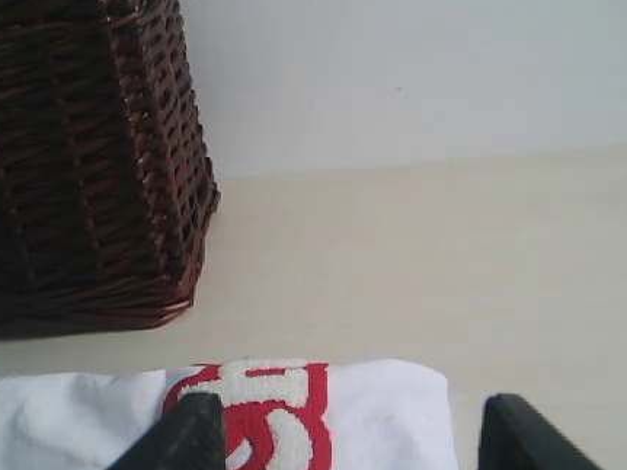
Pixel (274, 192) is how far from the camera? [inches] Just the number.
26.5
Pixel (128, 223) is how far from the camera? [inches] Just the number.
18.4
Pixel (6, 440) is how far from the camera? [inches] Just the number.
14.2
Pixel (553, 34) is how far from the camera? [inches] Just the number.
24.8
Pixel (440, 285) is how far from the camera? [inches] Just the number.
20.0
